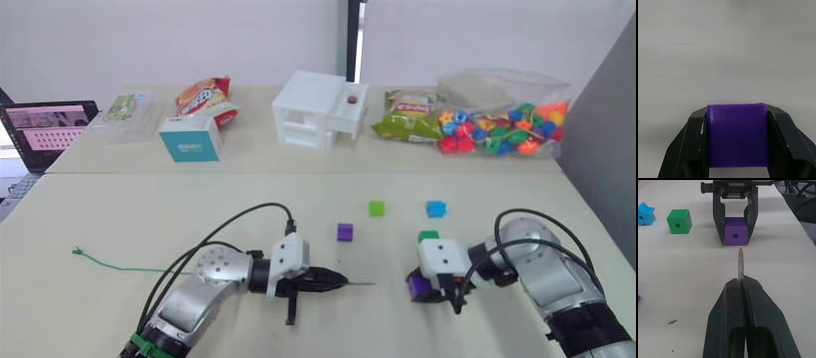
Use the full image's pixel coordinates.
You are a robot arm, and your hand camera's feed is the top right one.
**Question:** The block at pixel (x=738, y=133) — how wide is it in reality?
a. 14 millimeters
b. 28 millimeters
**Answer:** b

**Question:** Distance of the block at pixel (x=738, y=133) from the lens?
a. 39 millimeters
b. 78 millimeters
**Answer:** b

